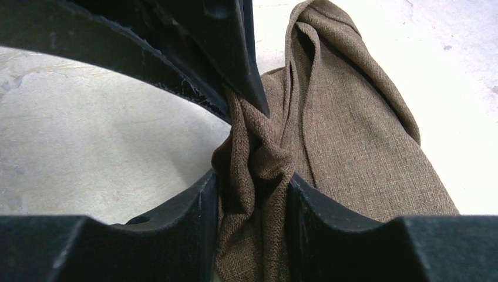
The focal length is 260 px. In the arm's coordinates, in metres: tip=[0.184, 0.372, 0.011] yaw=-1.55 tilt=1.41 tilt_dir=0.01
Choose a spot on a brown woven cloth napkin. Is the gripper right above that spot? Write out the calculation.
Brown woven cloth napkin: at (337, 135)
Spot straight below the gripper: (251, 171)
Offset right in the image: about 0.055 m
Offset up in the image: about 0.025 m
Image right, in the arm's axes = (cos(yaw), sin(yaw)) = (cos(-1.55), sin(-1.55)) = (0.021, -1.000)
Image up, in the arm's axes = (-sin(yaw), cos(yaw)) = (1.000, 0.021)
Move = offset right * image right + offset up * image up = 0.055 * (0.021, -1.000) + 0.025 * (1.000, 0.021) = (0.026, -0.054) m
New position = tip + move = (0.184, 0.372) + (0.026, -0.054) = (0.210, 0.318) m
Distance to move = sqrt(0.026^2 + (-0.054)^2) = 0.060 m
Lined up (within 0.02 m)? 0.060 >= 0.02, so no
